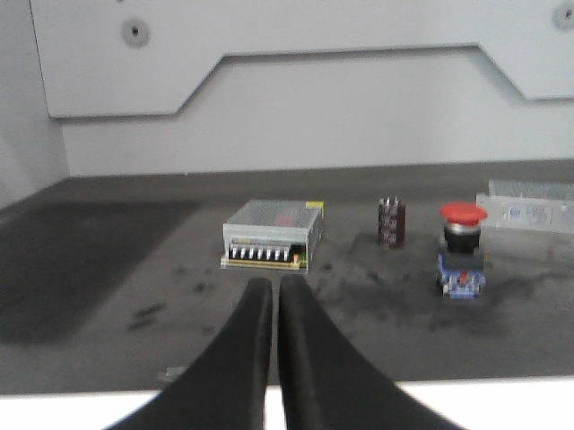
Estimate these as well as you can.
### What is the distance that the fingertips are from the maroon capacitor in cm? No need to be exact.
40 centimeters

